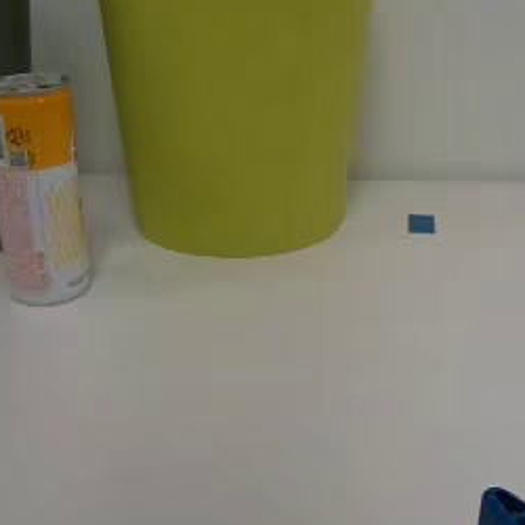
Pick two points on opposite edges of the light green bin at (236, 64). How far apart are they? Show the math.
Physical size ≈ 16.5 cm
Edge pixels: (111, 79), (359, 71)
Size in the image = √((359 − 111)² + (79 − 71)²) = 248 px
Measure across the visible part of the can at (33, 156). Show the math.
Physical size ≈ 13.8 cm
Edge pixels: (22, 74), (54, 302)
Size in the image = √((54 − 22)² + (302 − 74)²) = 230 px
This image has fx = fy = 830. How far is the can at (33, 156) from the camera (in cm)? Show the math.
Distance from the camera = focal length × physical size / size in the image = 830 × 13.8 / 230 = 49.8 cm
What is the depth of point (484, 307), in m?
0.484
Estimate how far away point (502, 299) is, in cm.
49.1
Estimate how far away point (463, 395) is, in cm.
40.1
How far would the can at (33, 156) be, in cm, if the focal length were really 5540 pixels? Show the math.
Distance from the camera = focal length × physical size / size in the image = 5540 × 13.8 / 230 = 332.4 cm
